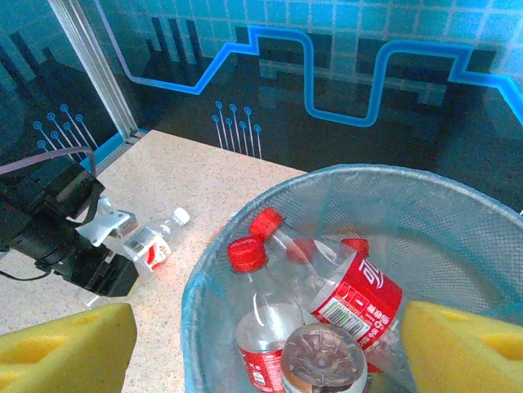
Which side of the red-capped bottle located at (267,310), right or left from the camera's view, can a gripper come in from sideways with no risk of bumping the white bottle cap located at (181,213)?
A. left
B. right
B.
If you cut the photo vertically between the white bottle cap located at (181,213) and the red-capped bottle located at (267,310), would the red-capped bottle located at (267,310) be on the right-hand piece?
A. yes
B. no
A.
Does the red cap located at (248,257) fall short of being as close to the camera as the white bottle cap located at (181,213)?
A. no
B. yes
A.
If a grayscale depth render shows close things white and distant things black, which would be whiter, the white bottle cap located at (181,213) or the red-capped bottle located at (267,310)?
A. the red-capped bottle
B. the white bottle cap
A.
